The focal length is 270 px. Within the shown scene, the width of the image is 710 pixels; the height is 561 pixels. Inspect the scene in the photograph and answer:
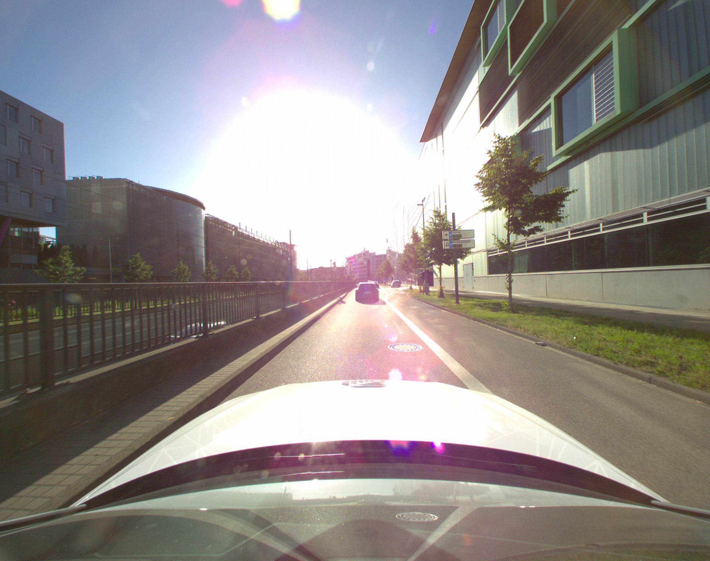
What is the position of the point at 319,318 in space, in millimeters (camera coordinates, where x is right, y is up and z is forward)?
(-1661, -1604, 10811)

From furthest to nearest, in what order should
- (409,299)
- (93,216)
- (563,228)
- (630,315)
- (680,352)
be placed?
1. (93,216)
2. (409,299)
3. (563,228)
4. (630,315)
5. (680,352)

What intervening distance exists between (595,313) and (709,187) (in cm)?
500

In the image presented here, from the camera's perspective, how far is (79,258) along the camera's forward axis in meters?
48.3

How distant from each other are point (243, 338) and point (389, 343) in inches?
136

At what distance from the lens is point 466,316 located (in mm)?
10704

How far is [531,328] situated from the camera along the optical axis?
7.21 meters

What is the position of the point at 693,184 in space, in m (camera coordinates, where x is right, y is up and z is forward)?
(11.01, 3.06, 8.76)

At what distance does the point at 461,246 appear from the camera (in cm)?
1558

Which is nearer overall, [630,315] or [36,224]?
[630,315]

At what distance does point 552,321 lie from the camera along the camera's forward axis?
26.4ft

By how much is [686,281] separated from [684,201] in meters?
2.69

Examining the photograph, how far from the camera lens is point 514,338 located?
667 cm

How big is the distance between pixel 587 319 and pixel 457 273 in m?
24.1

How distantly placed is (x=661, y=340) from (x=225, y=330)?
896cm

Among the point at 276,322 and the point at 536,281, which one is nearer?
the point at 276,322

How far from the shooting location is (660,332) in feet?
19.3

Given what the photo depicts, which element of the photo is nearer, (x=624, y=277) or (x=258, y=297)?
(x=258, y=297)

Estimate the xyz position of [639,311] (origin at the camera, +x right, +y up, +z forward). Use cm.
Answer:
(922, -107, 875)

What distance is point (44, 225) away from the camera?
1566 inches

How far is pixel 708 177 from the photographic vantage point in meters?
8.32

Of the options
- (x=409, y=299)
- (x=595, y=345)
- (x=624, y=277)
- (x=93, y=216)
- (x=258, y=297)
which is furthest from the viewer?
(x=93, y=216)

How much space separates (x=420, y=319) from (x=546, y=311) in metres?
4.68
